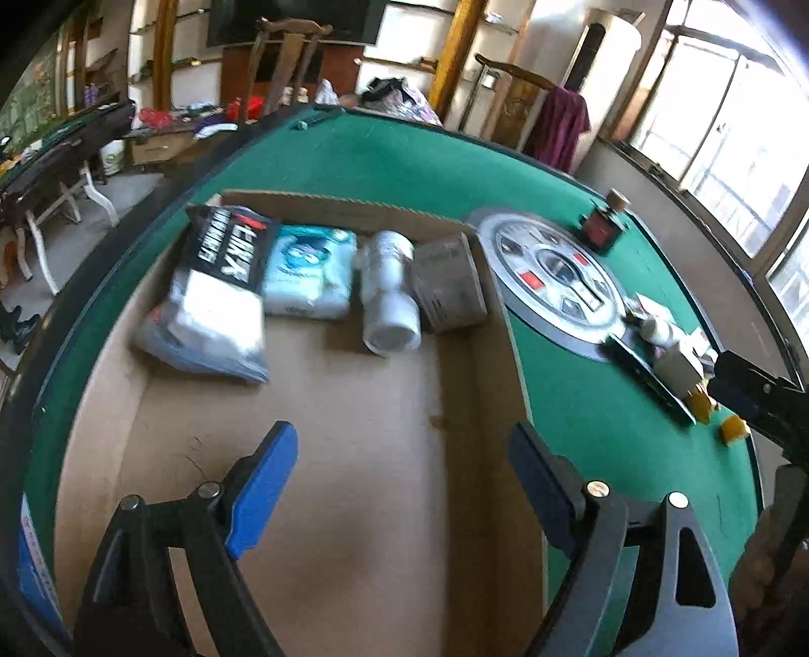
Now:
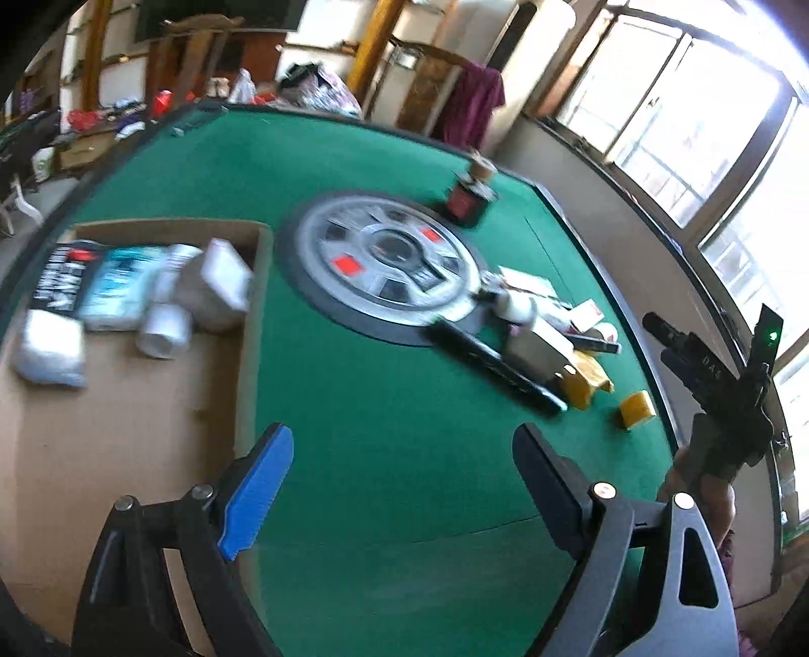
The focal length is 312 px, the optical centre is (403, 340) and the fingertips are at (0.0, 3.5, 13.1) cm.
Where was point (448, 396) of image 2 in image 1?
[627, 408]
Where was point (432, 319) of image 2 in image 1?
[604, 337]
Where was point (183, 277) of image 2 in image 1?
[410, 266]
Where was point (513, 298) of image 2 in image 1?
[657, 323]
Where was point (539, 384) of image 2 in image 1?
[680, 401]
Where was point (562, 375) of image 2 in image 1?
[691, 393]
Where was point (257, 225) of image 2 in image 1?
[466, 227]
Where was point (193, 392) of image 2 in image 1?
[424, 397]
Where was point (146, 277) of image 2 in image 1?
[342, 260]
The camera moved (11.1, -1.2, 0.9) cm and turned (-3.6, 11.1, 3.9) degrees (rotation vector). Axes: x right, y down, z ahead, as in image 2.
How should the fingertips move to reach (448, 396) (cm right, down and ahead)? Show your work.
Match in image 1: (627, 408)
Lens distortion: too large to triangulate
Depth by eye: about 23.2 cm
Right of the camera = (x - centre x) * depth / focal length = (448 - 403) * 23.2 / 312 = 3.3 cm
Down from the camera = (y - centre y) * depth / focal length = (396 - 340) * 23.2 / 312 = 4.2 cm
Offset = (right, down, depth) - fingertips = (3.3, 4.2, 23.2) - (0.0, 3.5, 13.1) = (3.3, 0.7, 10.1) cm
Would closing now pinch that exact spot? no
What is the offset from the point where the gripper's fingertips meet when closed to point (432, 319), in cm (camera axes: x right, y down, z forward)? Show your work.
Match in image 1: (604, 337)
Lens distortion: too large to triangulate
Depth by eye: about 27.1 cm
Right of the camera = (x - centre x) * depth / focal length = (432 - 403) * 27.1 / 312 = 2.5 cm
Down from the camera = (y - centre y) * depth / focal length = (319 - 340) * 27.1 / 312 = -1.8 cm
Offset = (right, down, depth) - fingertips = (2.5, -1.8, 27.1) - (0.0, 3.5, 13.1) = (2.5, -5.3, 14.0) cm
Would closing now pinch that exact spot? no
